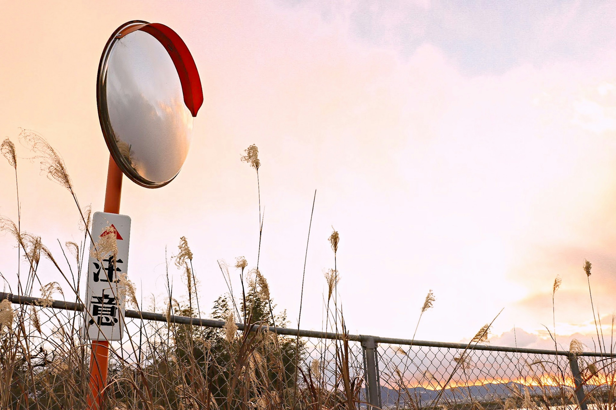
Operator: how long is the thing, the mirror reflective surface at pixel <145, 109>
Robot: ~0.75 meters.
Operator: Find the distance between the mirror reflective surface at pixel <145, 109> and the camera.
Robot: ~2.82 meters.
